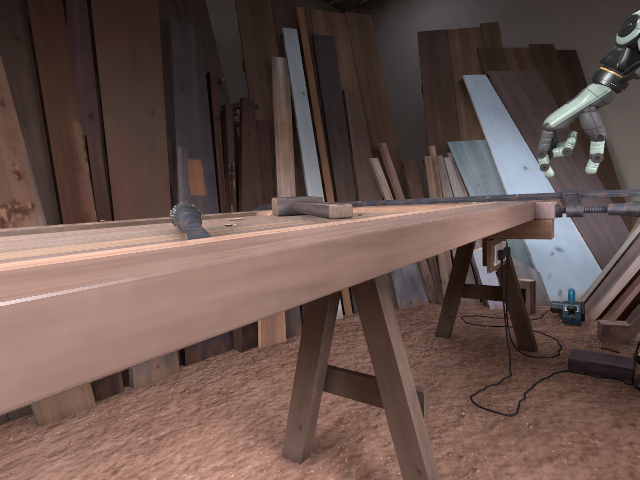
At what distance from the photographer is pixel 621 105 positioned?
3193 millimetres

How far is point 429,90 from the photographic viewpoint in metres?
3.215

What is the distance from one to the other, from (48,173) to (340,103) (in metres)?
1.882

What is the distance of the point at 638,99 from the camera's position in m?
3.129

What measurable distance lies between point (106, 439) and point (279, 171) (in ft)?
5.717

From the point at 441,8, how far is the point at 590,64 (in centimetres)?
142.4

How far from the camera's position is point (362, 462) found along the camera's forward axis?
1141 millimetres

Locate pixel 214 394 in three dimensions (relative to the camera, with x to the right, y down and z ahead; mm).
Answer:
(-406, 595, 1595)

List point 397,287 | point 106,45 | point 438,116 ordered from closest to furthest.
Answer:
point 106,45, point 397,287, point 438,116

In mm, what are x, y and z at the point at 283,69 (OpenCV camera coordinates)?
(-248, -1156, 2809)

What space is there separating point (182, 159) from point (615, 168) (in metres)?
3.237

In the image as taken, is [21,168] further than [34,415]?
Yes

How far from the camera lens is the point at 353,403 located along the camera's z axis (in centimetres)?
147.2

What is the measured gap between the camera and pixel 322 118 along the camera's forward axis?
2878mm

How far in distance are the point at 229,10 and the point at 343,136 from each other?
144.4 centimetres

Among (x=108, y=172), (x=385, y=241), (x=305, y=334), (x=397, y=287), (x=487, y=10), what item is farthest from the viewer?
(x=487, y=10)

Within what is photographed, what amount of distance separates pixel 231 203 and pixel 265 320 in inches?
25.72

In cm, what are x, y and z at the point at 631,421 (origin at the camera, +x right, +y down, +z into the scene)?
(95.8, 55.8, 127.4)

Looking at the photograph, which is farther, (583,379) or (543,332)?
(543,332)

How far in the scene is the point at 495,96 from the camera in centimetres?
303.9

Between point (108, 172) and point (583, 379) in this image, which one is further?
point (108, 172)

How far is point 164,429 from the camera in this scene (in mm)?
1362

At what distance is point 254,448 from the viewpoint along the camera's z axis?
1231mm
